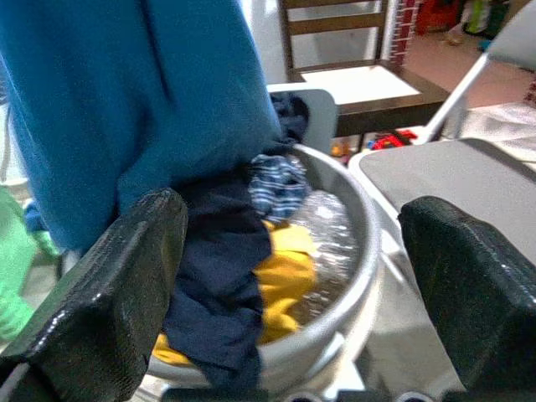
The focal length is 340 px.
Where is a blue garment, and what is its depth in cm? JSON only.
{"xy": [213, 322], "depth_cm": 24.7}
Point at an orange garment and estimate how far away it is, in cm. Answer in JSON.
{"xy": [286, 275], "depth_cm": 29.5}
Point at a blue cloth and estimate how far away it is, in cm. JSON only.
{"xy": [280, 188], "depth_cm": 35.8}
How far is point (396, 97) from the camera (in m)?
0.965
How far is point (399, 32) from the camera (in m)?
1.268
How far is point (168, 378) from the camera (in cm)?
26.1
